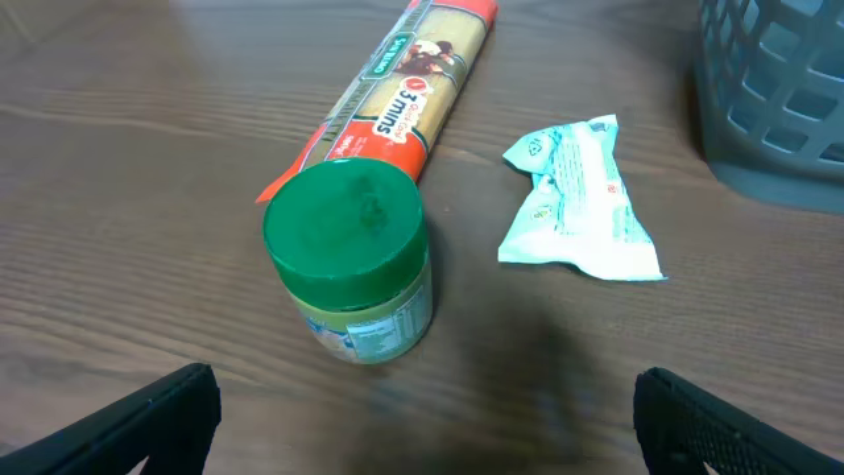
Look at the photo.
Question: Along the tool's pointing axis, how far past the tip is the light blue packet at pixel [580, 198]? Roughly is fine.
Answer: 14 cm

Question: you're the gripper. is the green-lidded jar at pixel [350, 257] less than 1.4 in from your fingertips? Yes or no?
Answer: No

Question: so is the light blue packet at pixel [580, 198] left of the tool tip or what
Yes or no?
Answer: No

